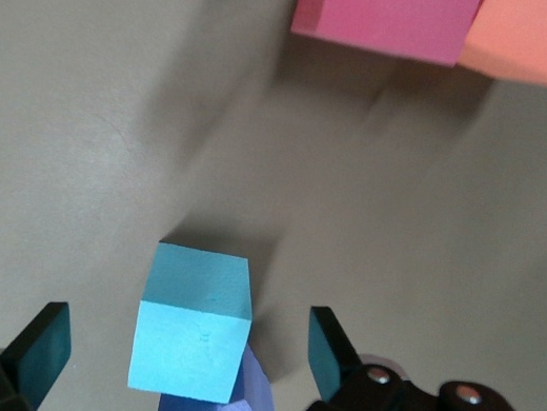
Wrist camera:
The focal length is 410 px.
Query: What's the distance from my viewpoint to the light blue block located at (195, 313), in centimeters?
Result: 20.7 centimeters.
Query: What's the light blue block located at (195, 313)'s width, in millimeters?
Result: 58 millimeters.
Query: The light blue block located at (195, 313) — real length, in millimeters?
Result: 82 millimeters.
